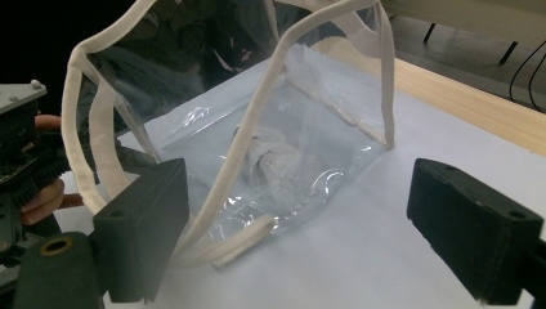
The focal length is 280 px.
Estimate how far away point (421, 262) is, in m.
0.25
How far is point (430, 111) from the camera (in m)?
0.37
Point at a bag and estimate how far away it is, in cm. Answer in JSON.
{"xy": [245, 85], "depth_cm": 46.8}
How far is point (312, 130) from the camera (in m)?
0.38
